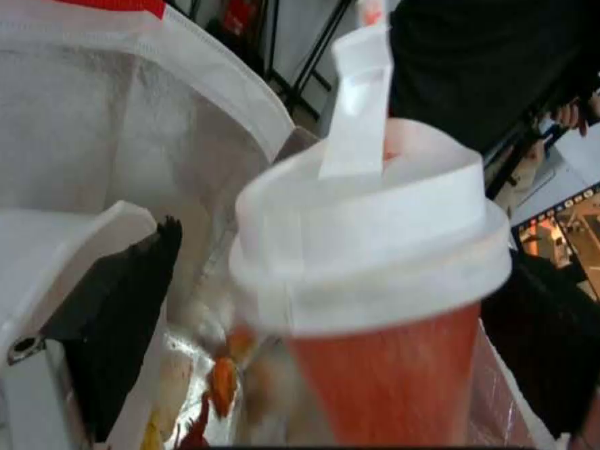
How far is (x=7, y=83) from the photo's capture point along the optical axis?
0.577 feet

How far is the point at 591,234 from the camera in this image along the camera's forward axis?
1032 mm

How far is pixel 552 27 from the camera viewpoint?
22.85 inches

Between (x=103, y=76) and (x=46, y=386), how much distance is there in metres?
0.187

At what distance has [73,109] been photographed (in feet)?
0.676

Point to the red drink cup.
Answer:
[378, 287]

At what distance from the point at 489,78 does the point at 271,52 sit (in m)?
1.844

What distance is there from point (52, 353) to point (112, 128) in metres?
0.197

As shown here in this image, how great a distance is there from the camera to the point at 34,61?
0.177 metres

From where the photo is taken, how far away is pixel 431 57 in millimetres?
673

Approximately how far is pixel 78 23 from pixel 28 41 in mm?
25

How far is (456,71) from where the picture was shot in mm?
665

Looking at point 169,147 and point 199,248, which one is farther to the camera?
point 199,248

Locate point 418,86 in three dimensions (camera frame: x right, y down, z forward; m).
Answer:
(0.250, -0.221, 0.703)

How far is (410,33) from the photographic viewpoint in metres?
0.689

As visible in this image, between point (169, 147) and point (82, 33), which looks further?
point (169, 147)

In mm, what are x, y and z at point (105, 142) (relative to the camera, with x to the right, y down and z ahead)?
(-141, -45, 233)
